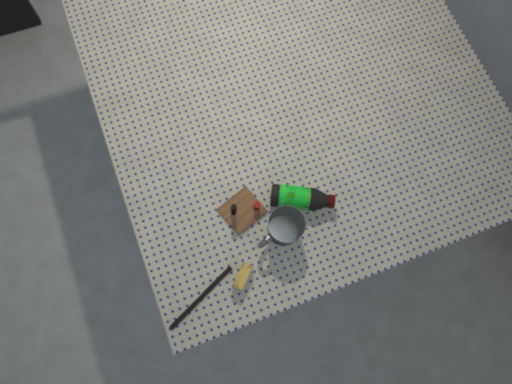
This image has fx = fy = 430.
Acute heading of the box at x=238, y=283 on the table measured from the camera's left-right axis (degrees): 64
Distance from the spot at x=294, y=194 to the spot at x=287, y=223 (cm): 7
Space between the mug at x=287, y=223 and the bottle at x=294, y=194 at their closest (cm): 1
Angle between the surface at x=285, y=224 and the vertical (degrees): 90
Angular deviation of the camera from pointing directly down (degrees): 17
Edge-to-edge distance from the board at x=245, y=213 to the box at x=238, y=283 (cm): 6
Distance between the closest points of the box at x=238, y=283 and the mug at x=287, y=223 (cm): 4
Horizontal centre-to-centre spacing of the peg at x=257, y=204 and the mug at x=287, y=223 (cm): 8
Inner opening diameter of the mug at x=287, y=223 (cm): 8
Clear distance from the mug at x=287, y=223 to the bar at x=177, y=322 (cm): 7
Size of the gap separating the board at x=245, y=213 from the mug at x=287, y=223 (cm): 2
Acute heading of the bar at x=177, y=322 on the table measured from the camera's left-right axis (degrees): 46
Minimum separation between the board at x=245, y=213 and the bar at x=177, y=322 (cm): 7
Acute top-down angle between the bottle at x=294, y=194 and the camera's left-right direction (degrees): 5
